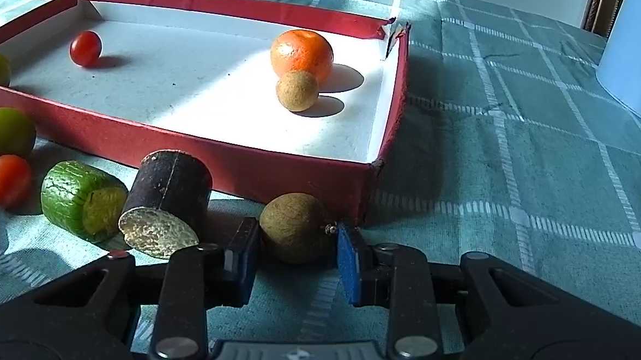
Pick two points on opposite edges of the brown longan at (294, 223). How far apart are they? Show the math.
Physical span ≈ 2.7 cm
Edge pixels: (287, 193), (305, 264)
Span in pixels = √((305 − 287)² + (264 − 193)²) = 73 px
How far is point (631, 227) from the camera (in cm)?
17.8
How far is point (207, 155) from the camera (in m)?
0.175
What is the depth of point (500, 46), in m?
0.398
